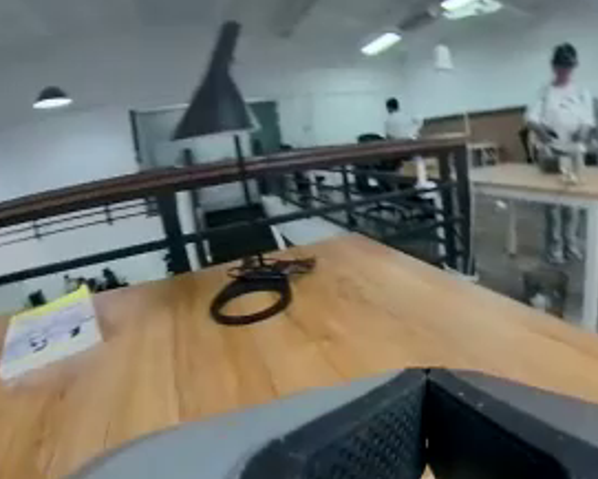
The spot at pixel (x=592, y=272) is how far from the camera? Tell me briefly. Maybe 104.8 cm.
Depth-wise, which is further back, the spot at pixel (x=376, y=248) or the spot at pixel (x=272, y=332)? Tell me briefly. I think the spot at pixel (x=376, y=248).
Need depth of the spot at pixel (x=188, y=365) from the camera. Tell me briefly. The depth is 47.5 cm.
In this picture, how far from the camera is the spot at pixel (x=539, y=1)? Tell me briefly. It's roughly 327.8 cm from the lens.
